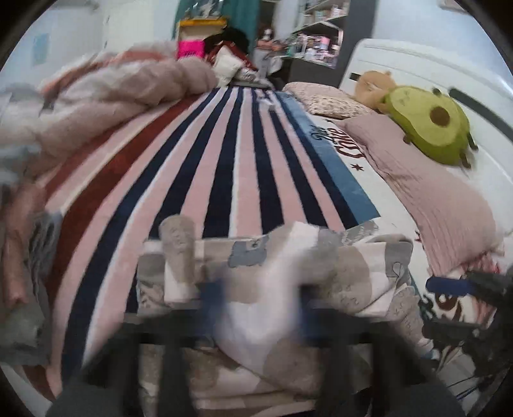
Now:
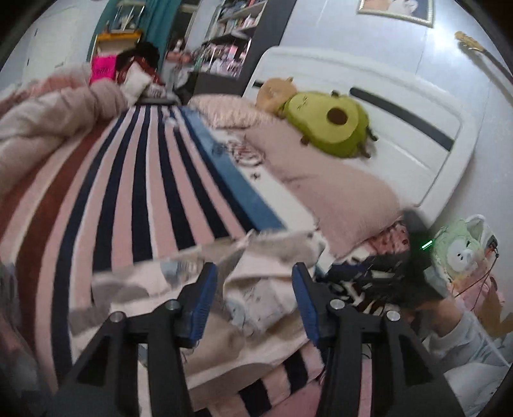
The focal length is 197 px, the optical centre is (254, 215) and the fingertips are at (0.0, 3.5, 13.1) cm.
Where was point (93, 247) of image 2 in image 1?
[157, 211]
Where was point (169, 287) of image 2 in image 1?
[237, 271]
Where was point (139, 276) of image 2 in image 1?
[201, 254]
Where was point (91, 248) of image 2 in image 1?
[154, 211]
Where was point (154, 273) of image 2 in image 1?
[221, 252]
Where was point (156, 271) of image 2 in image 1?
[225, 251]
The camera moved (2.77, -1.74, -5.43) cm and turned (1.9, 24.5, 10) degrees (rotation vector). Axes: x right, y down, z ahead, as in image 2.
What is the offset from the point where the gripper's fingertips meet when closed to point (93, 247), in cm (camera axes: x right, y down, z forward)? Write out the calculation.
Match in image 1: (157, 211)
Lens distortion: too large to triangulate
Estimated depth ≈ 22.0 cm
Right of the camera ≈ -24.4 cm
Down from the camera ≈ 4.8 cm
Offset = (right, down, depth) - fingertips = (-24.4, 4.8, 22.0) - (0.0, 3.5, 13.1) = (-24.4, 1.3, 8.9) cm
Between the fingers? no
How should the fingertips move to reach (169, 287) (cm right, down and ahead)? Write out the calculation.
Match in image 1: (237, 271)
Lens distortion: too large to triangulate
Estimated depth ≈ 20.7 cm
Right of the camera ≈ -10.1 cm
Down from the camera ≈ 8.6 cm
Offset = (right, down, depth) - fingertips = (-10.1, 8.6, 20.7) - (0.0, 3.5, 13.1) = (-10.1, 5.1, 7.6) cm
Between the fingers? no
